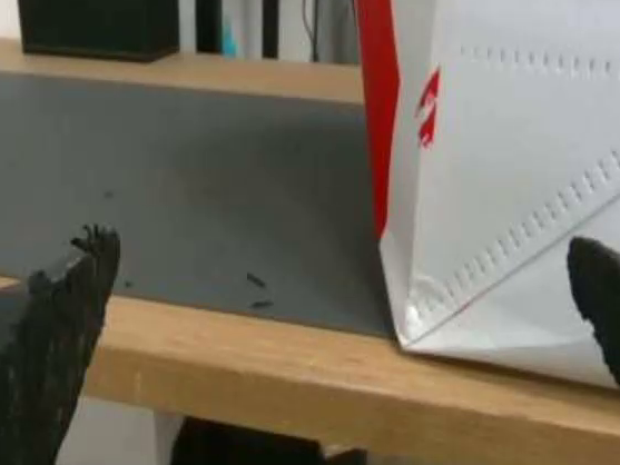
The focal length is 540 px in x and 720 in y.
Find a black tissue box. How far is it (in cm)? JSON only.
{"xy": [117, 13], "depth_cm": 77.3}
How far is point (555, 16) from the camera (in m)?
0.205
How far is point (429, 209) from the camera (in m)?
0.236
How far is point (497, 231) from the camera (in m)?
0.229
